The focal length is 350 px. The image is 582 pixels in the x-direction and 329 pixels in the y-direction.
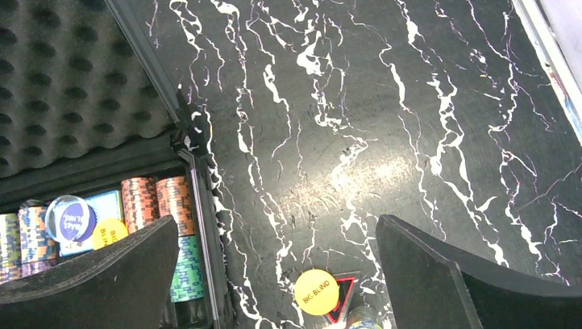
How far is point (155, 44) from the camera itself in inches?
19.10

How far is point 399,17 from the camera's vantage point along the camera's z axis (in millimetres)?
426

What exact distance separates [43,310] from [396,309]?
0.106 meters

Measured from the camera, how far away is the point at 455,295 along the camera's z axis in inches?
3.21

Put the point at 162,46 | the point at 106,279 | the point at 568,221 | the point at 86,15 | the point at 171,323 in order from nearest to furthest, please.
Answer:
the point at 106,279
the point at 86,15
the point at 568,221
the point at 171,323
the point at 162,46

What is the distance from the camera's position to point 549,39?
1.283 feet

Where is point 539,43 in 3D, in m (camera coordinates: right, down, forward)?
(0.273, -0.133, 0.391)

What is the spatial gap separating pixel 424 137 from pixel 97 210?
40.0cm

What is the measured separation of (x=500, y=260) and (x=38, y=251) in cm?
52.8

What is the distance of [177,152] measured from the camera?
391 millimetres

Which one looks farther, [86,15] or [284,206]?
[284,206]

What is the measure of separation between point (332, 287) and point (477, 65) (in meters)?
0.295

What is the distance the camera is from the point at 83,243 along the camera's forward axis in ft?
1.371

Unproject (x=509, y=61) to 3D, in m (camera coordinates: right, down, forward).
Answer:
(0.242, -0.114, 0.394)

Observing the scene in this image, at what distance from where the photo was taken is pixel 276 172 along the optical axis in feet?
1.378

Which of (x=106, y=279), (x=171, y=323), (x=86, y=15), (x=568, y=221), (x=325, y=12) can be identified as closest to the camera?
(x=106, y=279)

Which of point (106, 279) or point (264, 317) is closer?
point (106, 279)

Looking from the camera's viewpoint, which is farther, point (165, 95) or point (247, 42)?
point (247, 42)

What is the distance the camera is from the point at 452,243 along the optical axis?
14.58 inches

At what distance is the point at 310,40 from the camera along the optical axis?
443 mm

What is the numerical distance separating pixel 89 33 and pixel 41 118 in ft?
0.425

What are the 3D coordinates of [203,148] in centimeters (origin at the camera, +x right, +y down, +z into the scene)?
(-11.1, -2.0, 44.3)

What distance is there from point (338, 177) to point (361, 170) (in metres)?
0.027
